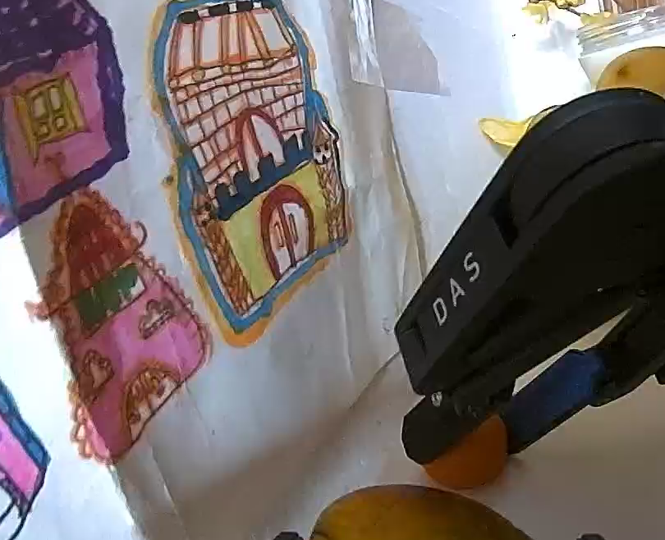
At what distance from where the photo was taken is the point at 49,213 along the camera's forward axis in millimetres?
122

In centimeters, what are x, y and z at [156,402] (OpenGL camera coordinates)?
(-4.3, -3.0, -14.2)

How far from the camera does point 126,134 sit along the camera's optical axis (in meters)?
0.143

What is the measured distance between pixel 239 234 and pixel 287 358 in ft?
0.138

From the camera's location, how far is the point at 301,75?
20.3cm

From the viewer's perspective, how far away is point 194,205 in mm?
160

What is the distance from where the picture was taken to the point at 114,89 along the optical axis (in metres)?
0.140

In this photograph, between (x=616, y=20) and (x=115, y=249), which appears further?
(x=616, y=20)

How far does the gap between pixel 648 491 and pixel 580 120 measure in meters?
0.142

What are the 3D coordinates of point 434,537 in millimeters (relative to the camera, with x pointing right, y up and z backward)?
(19, -52, -110)

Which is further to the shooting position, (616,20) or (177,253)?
(616,20)

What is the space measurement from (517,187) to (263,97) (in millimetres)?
104

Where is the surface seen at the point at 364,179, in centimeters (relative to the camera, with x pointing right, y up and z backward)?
(1.1, 3.5, -23.5)

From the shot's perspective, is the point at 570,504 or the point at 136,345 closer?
the point at 136,345

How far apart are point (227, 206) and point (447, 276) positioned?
0.071 metres

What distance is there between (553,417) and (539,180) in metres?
0.117

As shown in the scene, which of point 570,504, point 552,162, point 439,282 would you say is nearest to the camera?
point 552,162

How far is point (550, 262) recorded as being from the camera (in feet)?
0.357

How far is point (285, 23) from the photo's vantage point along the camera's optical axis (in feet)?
0.645

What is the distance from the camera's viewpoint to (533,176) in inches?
4.11

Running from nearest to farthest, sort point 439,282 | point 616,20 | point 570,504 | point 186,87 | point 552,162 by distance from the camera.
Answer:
point 552,162
point 439,282
point 186,87
point 570,504
point 616,20

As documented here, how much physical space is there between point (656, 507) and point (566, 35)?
29.2 centimetres

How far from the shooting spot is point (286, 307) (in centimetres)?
18.9
